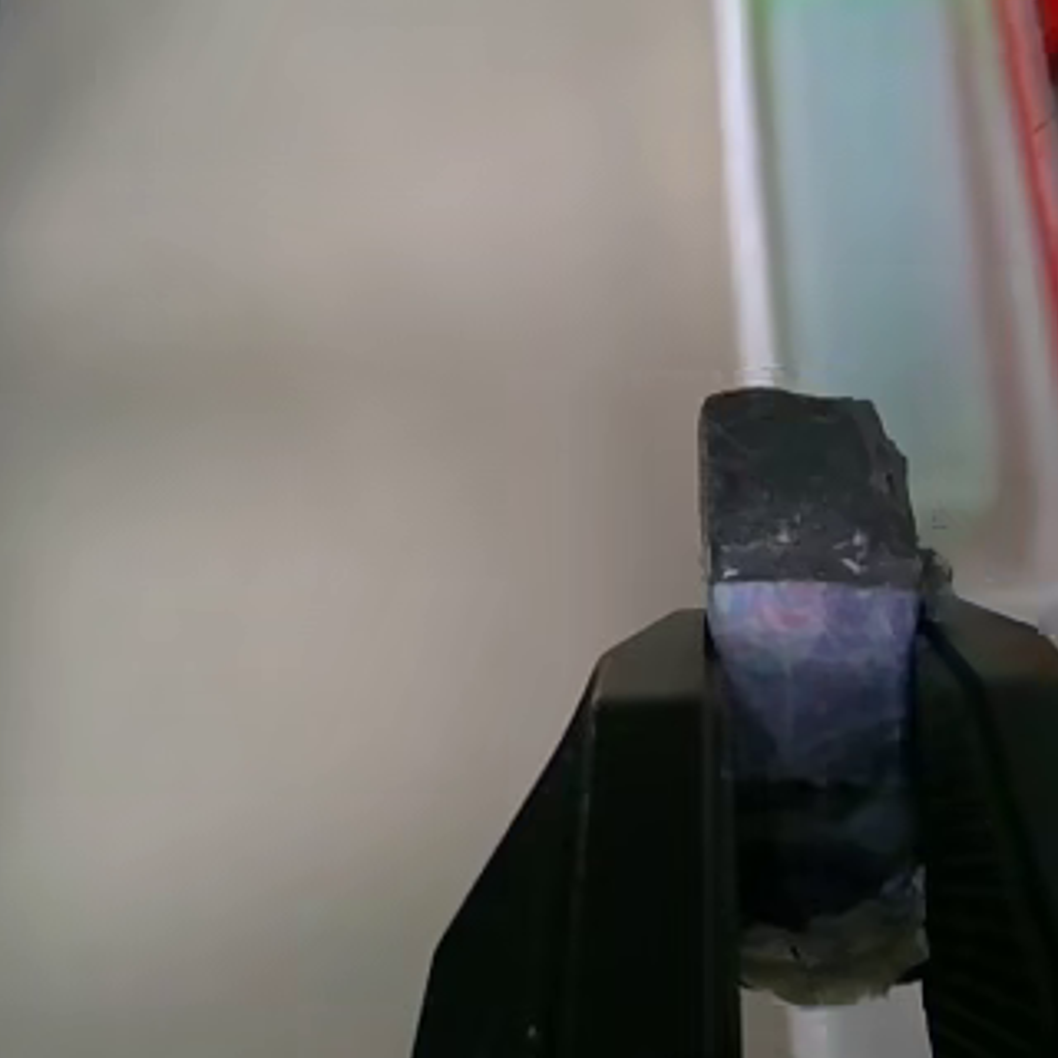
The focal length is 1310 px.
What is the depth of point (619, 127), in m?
0.19
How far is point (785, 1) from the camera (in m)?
0.19
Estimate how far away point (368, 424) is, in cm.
17.5
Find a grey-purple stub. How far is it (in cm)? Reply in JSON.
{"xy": [801, 606], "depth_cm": 8.7}
